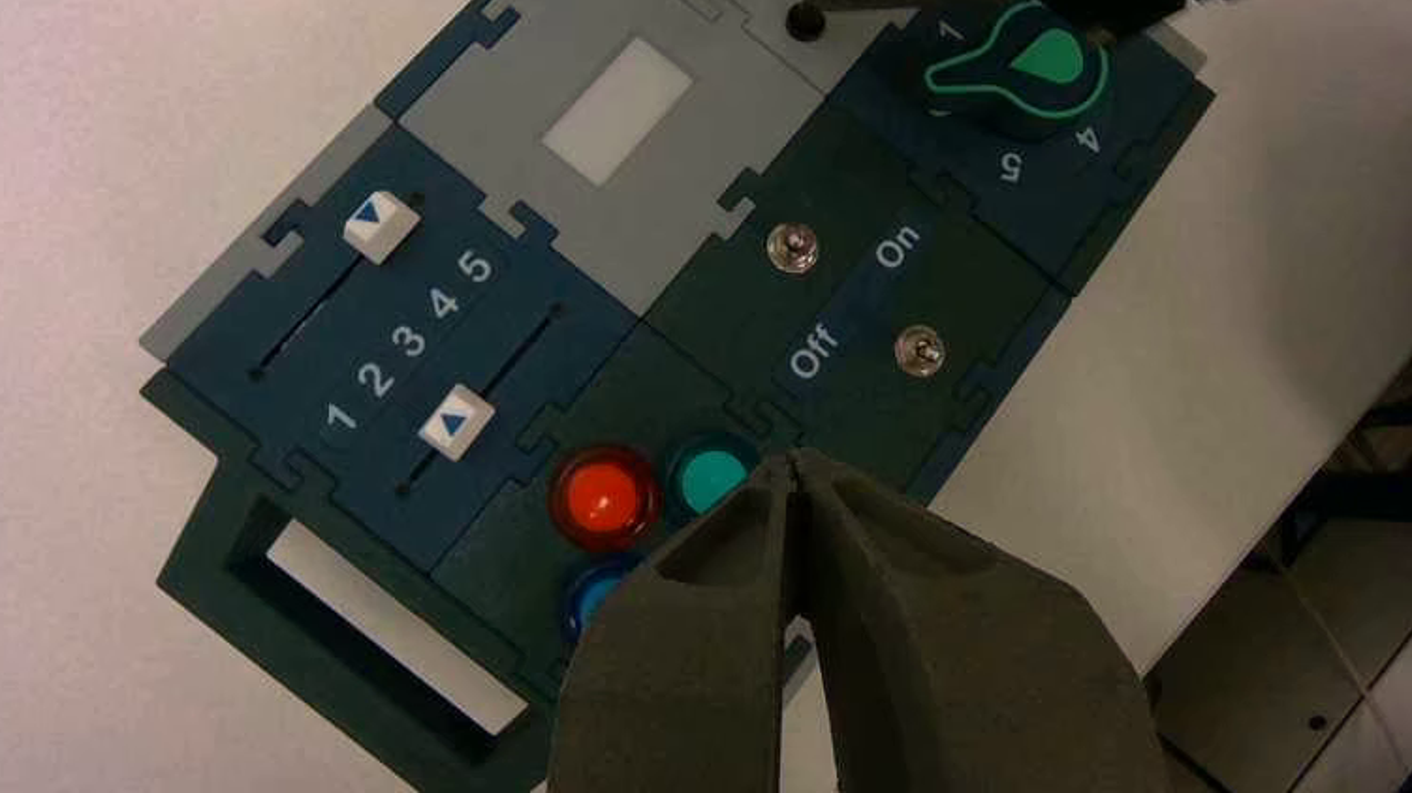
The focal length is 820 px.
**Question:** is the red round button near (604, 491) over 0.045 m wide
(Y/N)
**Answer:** N

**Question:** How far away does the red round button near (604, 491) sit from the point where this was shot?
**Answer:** ~0.241 m

